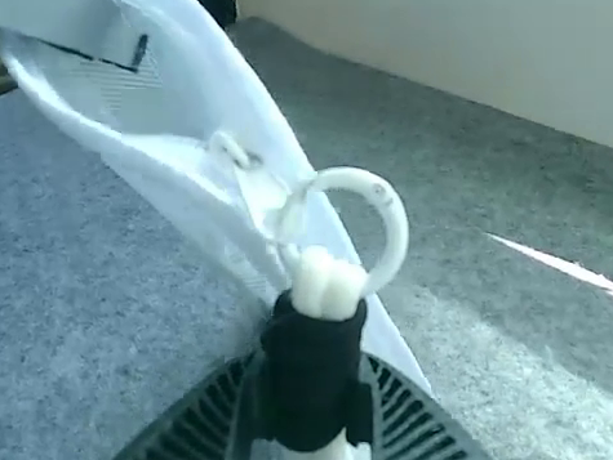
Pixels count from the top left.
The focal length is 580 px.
Can you tell how far the spot at pixel (90, 325) is from the camera? -> ~32.9 cm
Which sits in front relative to the camera, the spot at pixel (382, 148) or the spot at pixel (333, 342)? -> the spot at pixel (333, 342)
Could you estimate how far the spot at pixel (293, 364) is from the camera? -> ~11.2 cm
What's the range from the camera to the spot at pixel (34, 110)? -> ~56.3 cm
Which is closer to the camera if you compare the spot at pixel (235, 449) and the spot at pixel (447, 190)? -> the spot at pixel (235, 449)
How far is the spot at pixel (382, 148) away from the spot at pixel (333, 342)? -> ~37.1 cm
